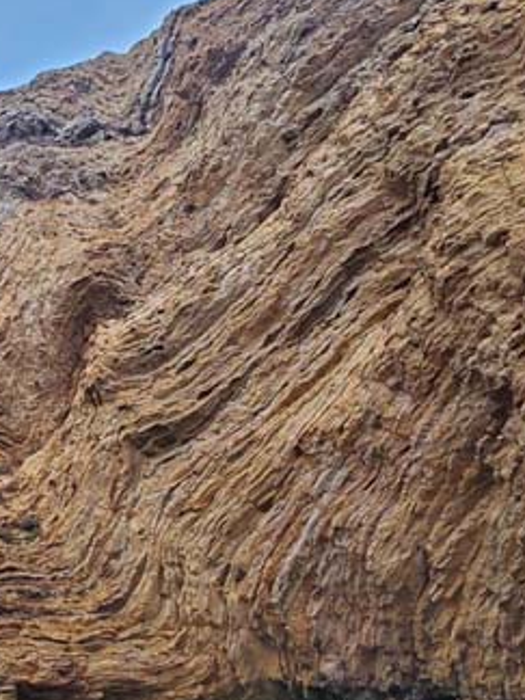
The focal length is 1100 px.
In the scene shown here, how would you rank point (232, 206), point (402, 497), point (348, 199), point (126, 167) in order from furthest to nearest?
point (126, 167)
point (232, 206)
point (348, 199)
point (402, 497)

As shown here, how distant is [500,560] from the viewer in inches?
332

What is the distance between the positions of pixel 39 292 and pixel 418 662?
23.5ft

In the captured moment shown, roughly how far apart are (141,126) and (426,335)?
9667 mm

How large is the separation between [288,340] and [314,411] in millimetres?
1021

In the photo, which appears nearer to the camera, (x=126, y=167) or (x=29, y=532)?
(x=29, y=532)

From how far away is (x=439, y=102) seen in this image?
415 inches

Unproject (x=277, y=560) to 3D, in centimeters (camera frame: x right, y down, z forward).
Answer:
(13, 186, 961)

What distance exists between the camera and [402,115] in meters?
10.8

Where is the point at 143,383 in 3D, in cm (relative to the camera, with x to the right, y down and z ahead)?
(-123, 35, 1140)

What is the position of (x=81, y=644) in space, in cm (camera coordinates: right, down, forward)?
(-169, 274, 1003)

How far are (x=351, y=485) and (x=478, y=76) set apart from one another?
3988 millimetres

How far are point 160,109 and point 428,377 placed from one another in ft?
31.5

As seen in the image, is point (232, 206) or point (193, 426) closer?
point (193, 426)

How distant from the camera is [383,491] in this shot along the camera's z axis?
9.19 m

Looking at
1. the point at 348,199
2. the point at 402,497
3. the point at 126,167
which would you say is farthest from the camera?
the point at 126,167

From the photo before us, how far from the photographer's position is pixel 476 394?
8806mm

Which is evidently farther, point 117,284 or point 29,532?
point 117,284

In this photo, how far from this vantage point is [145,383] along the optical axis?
37.3 ft

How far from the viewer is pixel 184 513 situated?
1033 cm

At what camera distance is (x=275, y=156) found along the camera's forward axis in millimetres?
13062

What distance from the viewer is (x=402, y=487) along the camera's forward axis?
9053 mm

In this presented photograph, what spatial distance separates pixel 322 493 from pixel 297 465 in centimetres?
38
